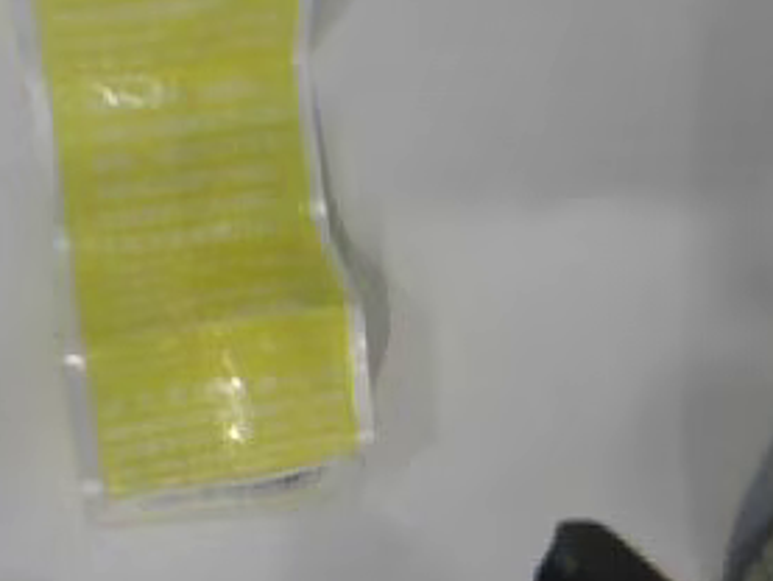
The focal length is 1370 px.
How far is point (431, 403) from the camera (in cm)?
20.2
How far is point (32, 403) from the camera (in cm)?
19.2
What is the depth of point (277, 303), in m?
0.174
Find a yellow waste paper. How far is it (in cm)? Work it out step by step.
Location: (177, 138)
Edge pixels: (42, 85), (299, 53)
Size in pixels = √((299 - 42)² + (85 - 53)²) = 259 px
Real size ≈ 3.5 cm
Distance = focal length × real size / size in pixels = 1370 × 3.5 / 259 = 18.5 cm
